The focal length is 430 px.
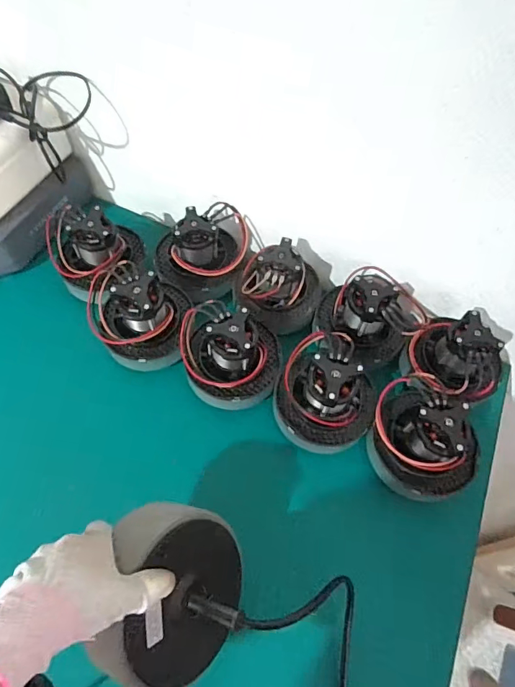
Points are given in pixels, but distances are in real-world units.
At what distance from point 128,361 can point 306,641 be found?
1.265 ft

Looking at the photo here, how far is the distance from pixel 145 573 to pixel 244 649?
0.617 feet

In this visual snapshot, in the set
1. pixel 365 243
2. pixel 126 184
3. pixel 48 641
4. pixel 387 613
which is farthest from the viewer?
pixel 126 184

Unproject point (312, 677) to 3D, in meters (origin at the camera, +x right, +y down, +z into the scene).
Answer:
(0.055, 0.335, 0.436)

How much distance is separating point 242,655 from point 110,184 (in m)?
0.69

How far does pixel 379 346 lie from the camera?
1.948ft

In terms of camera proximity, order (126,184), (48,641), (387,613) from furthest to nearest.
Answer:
(126,184), (387,613), (48,641)

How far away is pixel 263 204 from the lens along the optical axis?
0.69m

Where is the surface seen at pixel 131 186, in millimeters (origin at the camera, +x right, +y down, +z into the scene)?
(-208, -260, 720)

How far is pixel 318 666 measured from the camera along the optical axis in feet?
1.44

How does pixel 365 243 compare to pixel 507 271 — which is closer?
pixel 507 271

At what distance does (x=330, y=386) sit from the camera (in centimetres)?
48.2

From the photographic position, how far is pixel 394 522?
533mm

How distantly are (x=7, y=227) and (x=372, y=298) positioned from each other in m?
0.52

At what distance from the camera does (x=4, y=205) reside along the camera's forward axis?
61.5 cm

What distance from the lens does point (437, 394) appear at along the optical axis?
49.9 cm

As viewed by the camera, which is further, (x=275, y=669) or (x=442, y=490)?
(x=442, y=490)

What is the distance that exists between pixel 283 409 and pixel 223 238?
28.0 cm

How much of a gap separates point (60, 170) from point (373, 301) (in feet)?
1.69

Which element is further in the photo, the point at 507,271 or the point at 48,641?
the point at 507,271

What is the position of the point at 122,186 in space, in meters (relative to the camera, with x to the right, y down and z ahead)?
(-0.225, -0.263, 0.726)

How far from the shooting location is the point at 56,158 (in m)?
0.66

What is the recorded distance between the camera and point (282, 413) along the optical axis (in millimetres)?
548
